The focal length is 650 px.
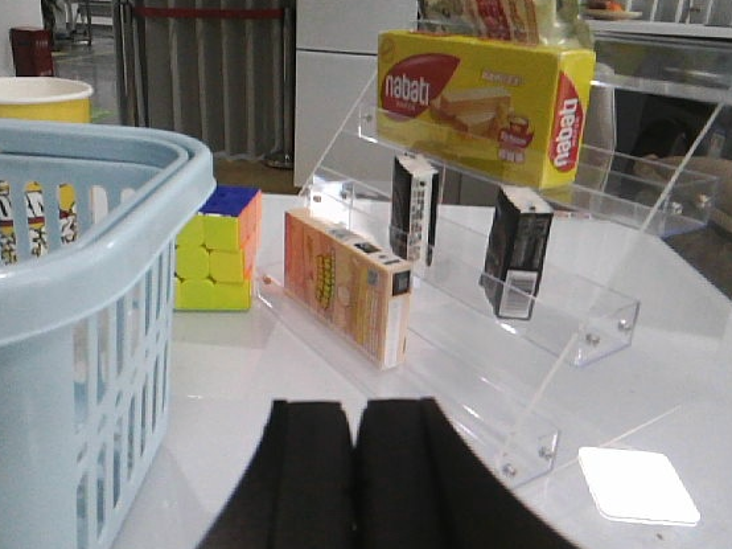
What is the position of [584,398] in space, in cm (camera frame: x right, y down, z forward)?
(16.0, 9.1, 48.7)

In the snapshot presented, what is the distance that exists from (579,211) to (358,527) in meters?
0.397

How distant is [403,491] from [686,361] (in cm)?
52.7

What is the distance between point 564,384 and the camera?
19.83 inches

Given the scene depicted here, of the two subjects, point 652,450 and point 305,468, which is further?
point 652,450

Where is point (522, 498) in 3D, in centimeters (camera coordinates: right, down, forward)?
(9.1, 13.0, 38.6)

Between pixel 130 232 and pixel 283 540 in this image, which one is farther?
pixel 130 232

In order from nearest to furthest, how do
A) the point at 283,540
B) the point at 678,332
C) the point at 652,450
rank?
the point at 283,540
the point at 652,450
the point at 678,332

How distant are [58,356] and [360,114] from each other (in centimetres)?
42.9

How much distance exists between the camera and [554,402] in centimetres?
48.0

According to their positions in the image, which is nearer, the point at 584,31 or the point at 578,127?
the point at 578,127

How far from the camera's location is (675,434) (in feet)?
1.491

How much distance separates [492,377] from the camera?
505 mm

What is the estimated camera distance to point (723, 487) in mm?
407

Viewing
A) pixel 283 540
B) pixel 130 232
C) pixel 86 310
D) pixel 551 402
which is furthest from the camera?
pixel 551 402

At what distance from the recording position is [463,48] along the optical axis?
48.2 cm

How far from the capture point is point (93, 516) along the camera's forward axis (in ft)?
0.932

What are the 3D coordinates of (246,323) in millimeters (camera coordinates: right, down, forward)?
(-103, 42, 558)

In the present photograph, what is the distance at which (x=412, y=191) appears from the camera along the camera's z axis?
0.474 metres

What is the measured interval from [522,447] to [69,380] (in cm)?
29.6

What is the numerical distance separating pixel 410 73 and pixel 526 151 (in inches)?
5.21

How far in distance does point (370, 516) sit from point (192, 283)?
1.639 feet

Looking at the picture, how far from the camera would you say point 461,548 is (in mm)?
76
